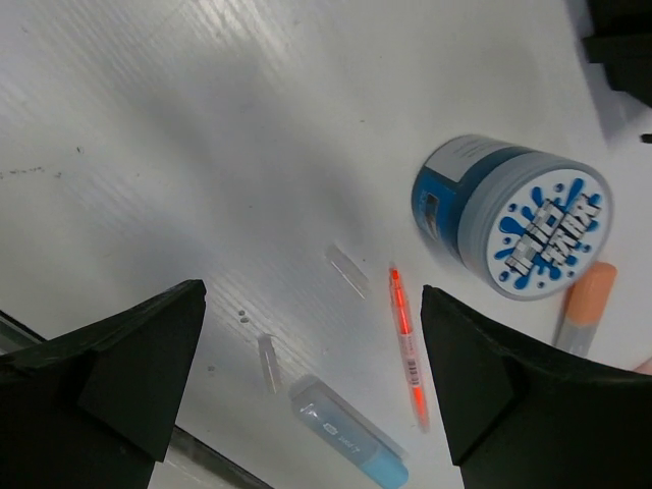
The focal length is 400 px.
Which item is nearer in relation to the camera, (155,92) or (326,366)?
(155,92)

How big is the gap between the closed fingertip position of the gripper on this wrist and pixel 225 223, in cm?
7.9

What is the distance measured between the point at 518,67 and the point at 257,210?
15.6 cm

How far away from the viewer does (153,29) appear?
166mm

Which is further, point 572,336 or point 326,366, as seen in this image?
point 572,336

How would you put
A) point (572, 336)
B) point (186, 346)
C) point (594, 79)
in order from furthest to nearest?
point (572, 336)
point (594, 79)
point (186, 346)

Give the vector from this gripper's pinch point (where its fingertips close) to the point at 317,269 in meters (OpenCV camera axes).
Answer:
(0.001, -0.005, 0.080)

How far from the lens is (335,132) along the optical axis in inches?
7.89

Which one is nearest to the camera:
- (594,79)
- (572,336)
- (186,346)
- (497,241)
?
(186,346)

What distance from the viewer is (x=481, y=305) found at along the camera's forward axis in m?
0.268

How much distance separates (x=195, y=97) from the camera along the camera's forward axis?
18.0cm

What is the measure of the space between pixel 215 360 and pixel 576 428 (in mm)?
213

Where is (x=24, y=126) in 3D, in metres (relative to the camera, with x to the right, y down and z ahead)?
(-0.129, -0.052, 0.170)

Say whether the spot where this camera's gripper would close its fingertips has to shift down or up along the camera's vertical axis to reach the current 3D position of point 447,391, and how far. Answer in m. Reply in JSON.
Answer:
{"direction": "down", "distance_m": 0.025}

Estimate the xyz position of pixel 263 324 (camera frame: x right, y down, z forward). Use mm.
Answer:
(-37, 45, 236)

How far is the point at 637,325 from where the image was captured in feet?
1.031

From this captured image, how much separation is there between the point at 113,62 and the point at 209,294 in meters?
0.120

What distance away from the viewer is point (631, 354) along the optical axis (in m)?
0.327

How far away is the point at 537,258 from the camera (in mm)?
173

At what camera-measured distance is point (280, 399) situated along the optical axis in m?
0.262

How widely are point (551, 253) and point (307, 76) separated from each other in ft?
0.447

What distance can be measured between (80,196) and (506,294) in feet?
0.659

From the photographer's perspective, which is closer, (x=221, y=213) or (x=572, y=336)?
(x=221, y=213)

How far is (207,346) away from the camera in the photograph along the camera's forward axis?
9.21 inches

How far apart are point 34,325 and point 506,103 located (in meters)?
0.276

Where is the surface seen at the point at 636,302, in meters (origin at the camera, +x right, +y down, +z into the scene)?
(0.238, 0.041, 0.303)

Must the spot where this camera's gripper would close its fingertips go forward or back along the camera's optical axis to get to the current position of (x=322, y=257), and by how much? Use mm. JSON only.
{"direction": "forward", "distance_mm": 77}
